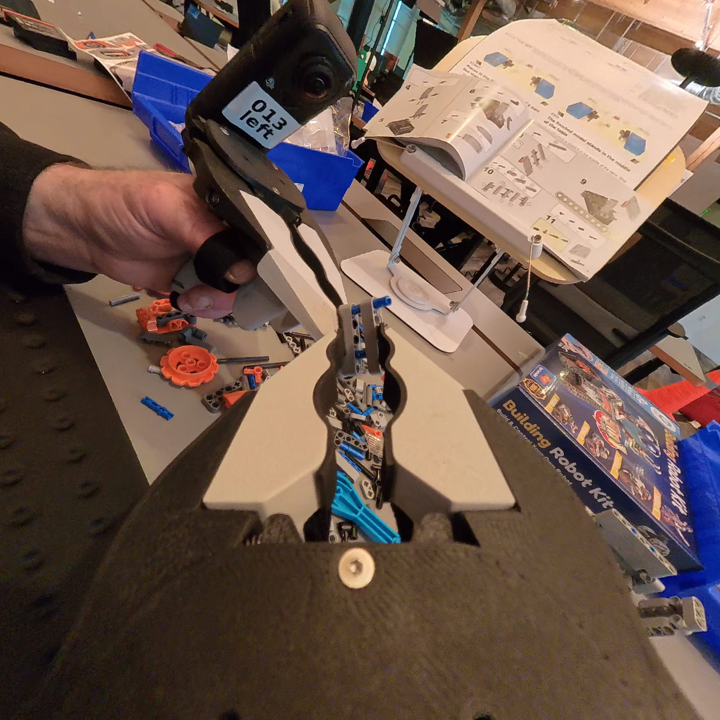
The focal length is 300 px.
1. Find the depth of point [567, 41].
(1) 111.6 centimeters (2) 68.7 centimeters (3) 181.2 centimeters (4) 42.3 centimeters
(4) 42.3 centimeters
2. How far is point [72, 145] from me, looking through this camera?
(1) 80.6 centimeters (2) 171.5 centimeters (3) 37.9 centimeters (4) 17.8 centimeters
(3) 37.9 centimeters
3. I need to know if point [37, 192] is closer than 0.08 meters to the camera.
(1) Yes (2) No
(2) No
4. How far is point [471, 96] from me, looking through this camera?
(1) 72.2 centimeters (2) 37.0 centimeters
(2) 37.0 centimeters
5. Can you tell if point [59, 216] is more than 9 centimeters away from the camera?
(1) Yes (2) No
(1) Yes
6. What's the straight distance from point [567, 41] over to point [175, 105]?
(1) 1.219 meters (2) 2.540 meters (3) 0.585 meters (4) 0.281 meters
(3) 0.585 meters
